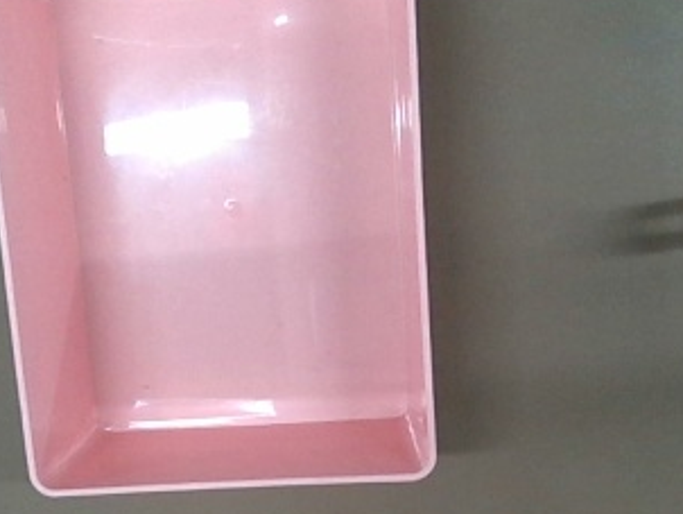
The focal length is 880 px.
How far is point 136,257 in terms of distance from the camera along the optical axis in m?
0.591

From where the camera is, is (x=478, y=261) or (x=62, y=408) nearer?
(x=62, y=408)

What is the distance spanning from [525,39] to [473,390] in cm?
23.2

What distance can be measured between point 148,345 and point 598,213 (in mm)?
314

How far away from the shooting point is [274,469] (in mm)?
519

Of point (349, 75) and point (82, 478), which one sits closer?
point (82, 478)

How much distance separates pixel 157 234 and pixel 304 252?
0.099 meters

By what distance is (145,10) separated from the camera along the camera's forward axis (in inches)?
22.76

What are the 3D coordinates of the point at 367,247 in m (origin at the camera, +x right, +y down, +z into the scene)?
(0.017, -0.005, 0.587)

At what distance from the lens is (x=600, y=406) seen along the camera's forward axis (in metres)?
0.597

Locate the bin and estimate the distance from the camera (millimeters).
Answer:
(222,193), 586 millimeters

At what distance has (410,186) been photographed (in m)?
0.525

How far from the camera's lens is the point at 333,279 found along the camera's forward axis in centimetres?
58.9

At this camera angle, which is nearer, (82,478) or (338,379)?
(82,478)

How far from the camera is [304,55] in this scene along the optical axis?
579mm

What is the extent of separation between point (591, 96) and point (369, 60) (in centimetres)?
14.5

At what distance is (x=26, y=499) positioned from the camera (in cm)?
60.8

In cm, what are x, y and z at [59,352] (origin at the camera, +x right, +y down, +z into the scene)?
(-18.0, 6.1, 55.1)
